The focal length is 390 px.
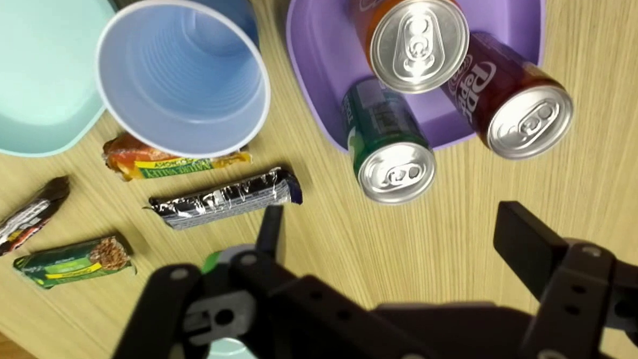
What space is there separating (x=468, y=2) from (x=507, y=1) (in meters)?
0.029

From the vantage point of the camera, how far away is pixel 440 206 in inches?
17.02

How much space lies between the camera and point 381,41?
20.4cm

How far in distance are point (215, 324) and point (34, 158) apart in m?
0.363

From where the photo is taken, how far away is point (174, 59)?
26.9 centimetres

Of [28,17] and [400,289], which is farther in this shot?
[400,289]

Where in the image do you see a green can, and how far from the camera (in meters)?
[389, 141], 0.251 meters

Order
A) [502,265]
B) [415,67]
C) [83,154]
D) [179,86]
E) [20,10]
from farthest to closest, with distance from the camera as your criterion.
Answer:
[502,265] > [83,154] > [20,10] > [179,86] > [415,67]

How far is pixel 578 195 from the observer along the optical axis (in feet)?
1.419

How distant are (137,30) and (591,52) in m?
0.348

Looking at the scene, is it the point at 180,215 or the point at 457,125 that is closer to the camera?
the point at 457,125

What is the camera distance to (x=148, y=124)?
0.234 m

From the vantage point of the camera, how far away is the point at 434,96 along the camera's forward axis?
351 millimetres

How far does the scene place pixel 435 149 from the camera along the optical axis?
363 mm

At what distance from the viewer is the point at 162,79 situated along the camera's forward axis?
0.829ft

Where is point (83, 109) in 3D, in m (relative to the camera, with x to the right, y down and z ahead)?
(-0.204, -0.061, 0.338)

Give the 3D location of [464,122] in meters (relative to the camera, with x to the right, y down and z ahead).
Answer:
(0.132, -0.051, 0.357)

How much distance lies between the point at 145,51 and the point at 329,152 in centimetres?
19.3
